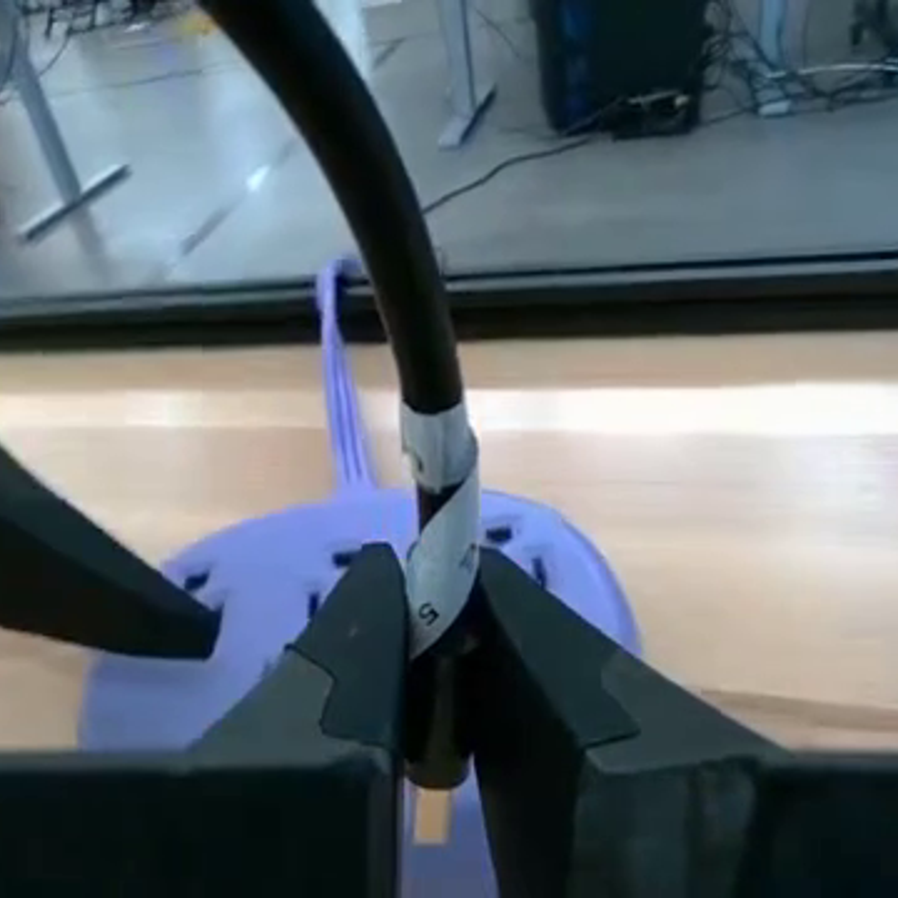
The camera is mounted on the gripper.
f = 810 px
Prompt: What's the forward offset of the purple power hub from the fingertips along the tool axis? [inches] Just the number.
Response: 2.4

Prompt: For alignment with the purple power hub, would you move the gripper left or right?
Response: left

